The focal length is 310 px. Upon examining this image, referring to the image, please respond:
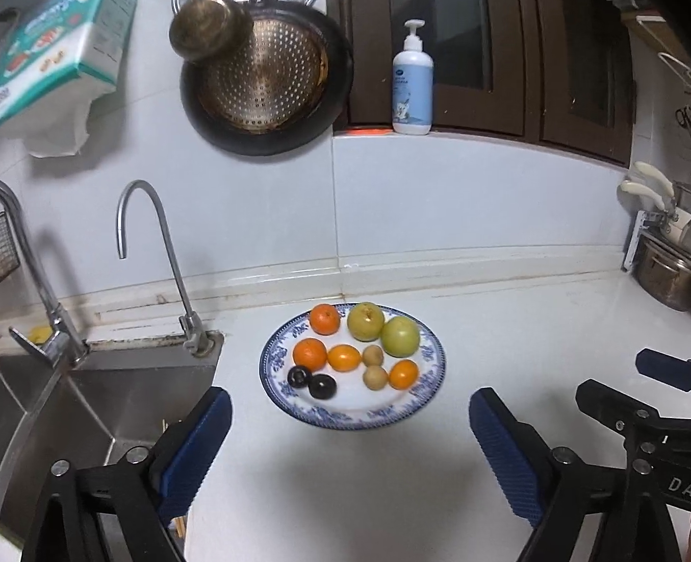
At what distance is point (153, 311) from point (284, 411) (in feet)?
1.075

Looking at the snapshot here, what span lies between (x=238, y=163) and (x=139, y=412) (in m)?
0.408

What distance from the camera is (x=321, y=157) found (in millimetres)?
401

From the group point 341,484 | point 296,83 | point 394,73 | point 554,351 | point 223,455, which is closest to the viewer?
point 341,484

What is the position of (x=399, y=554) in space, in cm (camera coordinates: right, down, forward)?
(3.8, 19.4, 15.8)

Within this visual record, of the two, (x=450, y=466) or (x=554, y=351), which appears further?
(x=554, y=351)

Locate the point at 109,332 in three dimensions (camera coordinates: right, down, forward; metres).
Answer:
(-0.417, 0.081, 0.431)

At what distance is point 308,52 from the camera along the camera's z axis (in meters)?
0.293

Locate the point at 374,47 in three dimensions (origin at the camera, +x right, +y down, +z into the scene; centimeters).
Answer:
(4.2, -36.1, 38.3)

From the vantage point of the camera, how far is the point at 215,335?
1.377 ft

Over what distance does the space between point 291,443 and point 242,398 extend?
0.275 ft

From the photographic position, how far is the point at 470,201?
17.93 inches

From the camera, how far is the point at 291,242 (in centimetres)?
45.4

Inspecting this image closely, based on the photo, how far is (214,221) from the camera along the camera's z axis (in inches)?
16.58

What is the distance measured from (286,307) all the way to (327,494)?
304 mm

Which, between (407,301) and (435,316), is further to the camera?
(407,301)

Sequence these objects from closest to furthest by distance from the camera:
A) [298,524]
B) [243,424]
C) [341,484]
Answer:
1. [298,524]
2. [341,484]
3. [243,424]

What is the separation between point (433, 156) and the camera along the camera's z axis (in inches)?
16.37

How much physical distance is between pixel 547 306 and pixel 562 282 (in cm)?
11.9

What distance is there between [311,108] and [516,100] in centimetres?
38.3

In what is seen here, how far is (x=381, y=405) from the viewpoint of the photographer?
291mm

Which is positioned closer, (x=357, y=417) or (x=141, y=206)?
(x=357, y=417)

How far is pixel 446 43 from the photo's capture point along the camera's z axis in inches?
15.57
